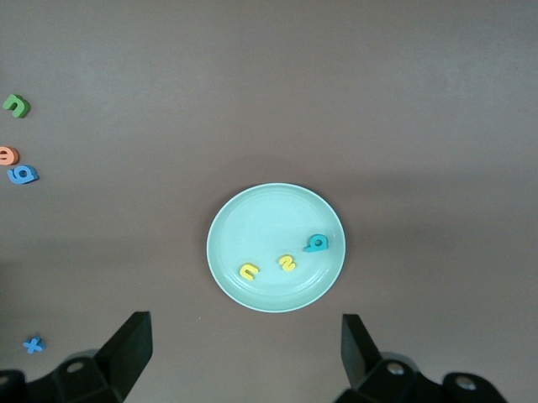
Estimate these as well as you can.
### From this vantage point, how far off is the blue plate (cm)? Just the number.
47.6

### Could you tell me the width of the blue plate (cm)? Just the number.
19.7

